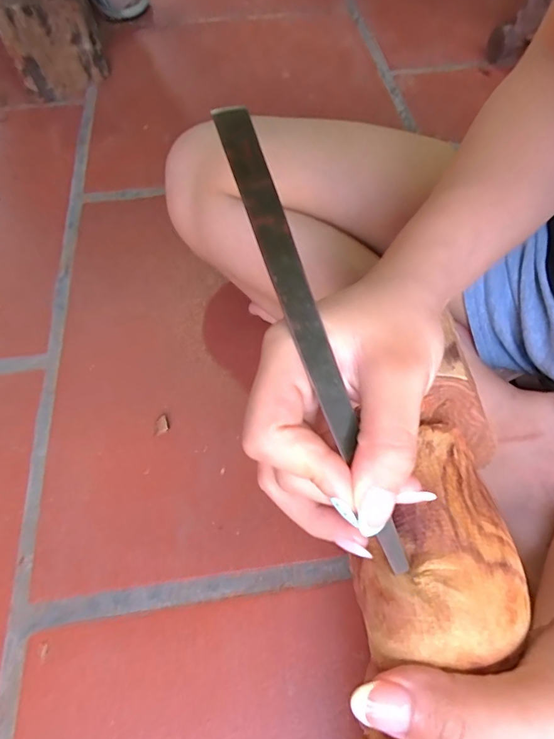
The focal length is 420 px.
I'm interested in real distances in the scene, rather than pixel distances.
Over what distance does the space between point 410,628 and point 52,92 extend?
2.972ft

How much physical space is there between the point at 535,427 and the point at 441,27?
0.998 m

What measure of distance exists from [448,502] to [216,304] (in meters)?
0.377

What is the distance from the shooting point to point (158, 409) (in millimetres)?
438

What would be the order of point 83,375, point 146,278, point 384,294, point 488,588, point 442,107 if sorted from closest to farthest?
point 488,588 → point 384,294 → point 83,375 → point 146,278 → point 442,107

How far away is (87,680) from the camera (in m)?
0.330

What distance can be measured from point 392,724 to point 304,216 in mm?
319

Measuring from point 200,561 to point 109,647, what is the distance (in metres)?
0.092

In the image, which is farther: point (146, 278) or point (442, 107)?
point (442, 107)

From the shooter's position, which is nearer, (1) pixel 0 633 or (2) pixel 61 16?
(1) pixel 0 633

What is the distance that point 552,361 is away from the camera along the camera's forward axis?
318 mm

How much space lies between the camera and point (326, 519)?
168mm

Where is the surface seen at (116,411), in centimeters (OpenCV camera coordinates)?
(-16.7, 4.4, 43.6)

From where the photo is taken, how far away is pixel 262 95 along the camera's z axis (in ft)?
2.492

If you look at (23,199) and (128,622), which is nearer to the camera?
(128,622)

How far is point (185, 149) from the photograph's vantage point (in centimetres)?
37.9

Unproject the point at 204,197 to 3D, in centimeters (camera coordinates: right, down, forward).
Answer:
(-6.3, -15.0, 36.6)

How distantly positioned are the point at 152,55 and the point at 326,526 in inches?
36.81

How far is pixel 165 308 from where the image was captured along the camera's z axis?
0.500 m

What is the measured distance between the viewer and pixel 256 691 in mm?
323

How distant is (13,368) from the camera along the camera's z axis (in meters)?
0.471

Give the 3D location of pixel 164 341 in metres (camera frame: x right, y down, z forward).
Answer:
(-0.129, -0.032, 0.481)

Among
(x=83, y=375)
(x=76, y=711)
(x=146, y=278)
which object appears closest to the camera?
(x=76, y=711)
